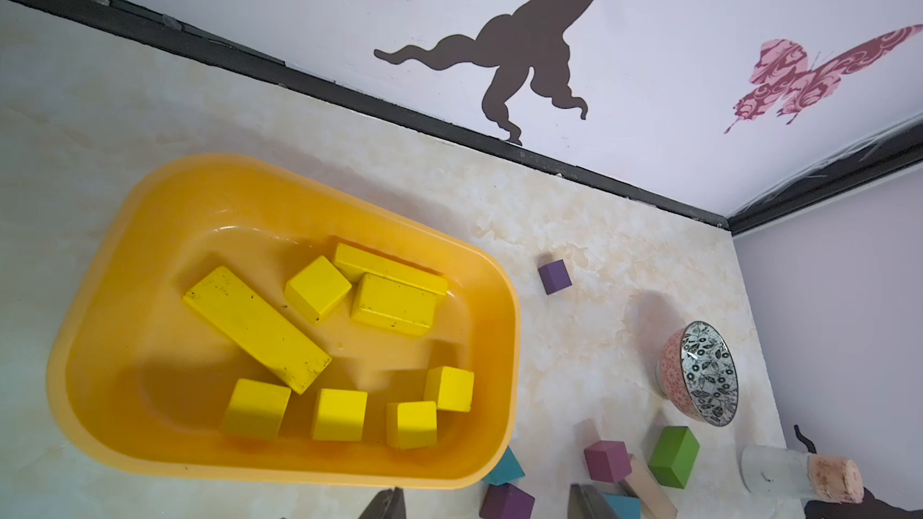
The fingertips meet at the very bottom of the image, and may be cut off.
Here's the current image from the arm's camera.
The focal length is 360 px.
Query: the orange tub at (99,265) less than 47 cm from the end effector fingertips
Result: Yes.
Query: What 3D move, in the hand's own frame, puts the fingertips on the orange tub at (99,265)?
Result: Left: 18.1 cm, then up: 2.8 cm, then forward: 9.6 cm.
